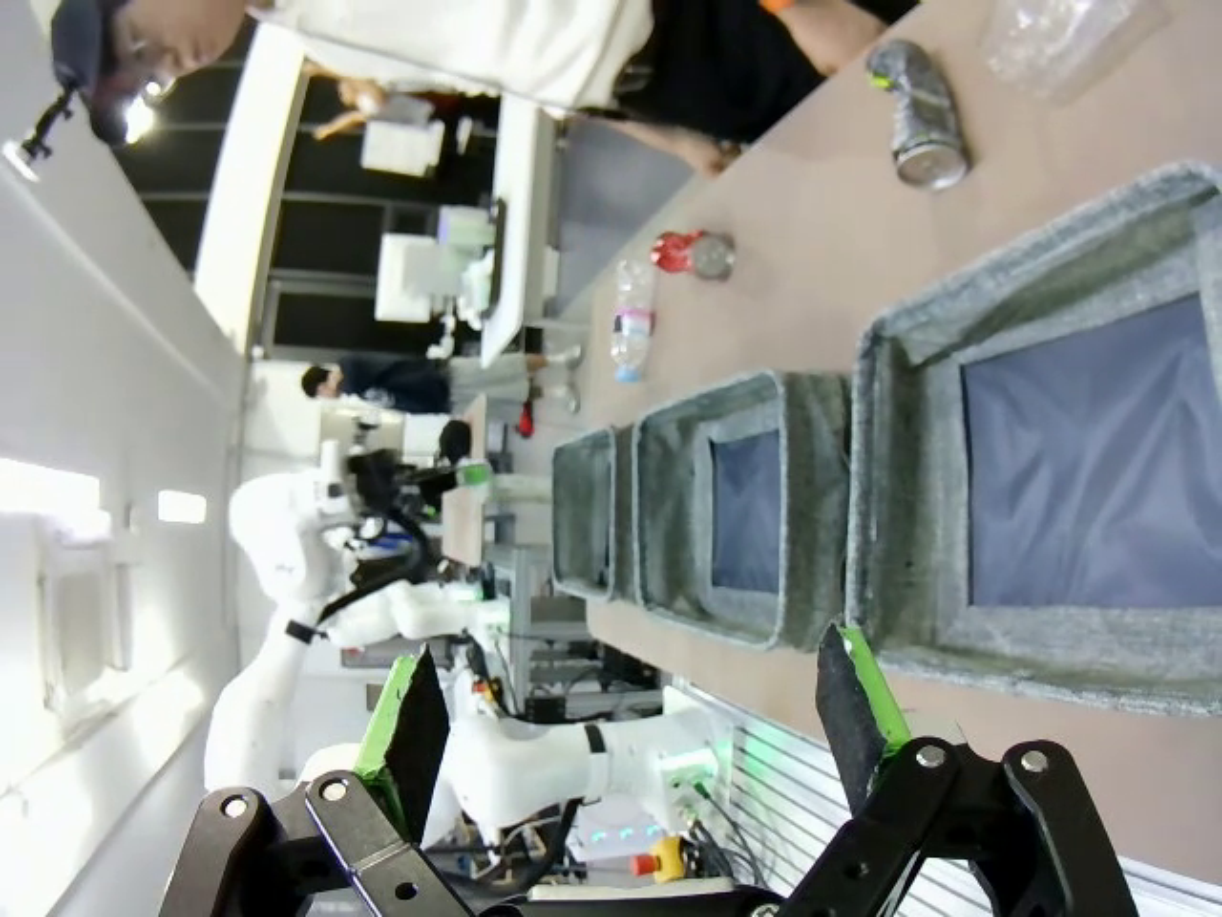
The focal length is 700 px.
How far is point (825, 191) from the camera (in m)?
0.575
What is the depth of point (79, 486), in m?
2.410
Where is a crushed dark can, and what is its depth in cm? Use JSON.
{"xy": [927, 144], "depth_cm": 39.8}
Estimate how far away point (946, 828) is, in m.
0.086
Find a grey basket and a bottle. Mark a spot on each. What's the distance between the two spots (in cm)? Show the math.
Grey basket: at (799, 405), depth ≈ 51.4 cm
Bottle: at (634, 276), depth ≈ 94.0 cm
Offset in the image plane ≈ 25.0 cm
Depth offset = 94.0 − 51.4 = 42.6 cm
Total distance = √(offset in the image plane² + depth offset²) = √(25.0² + 42.6²) = 49.4 cm
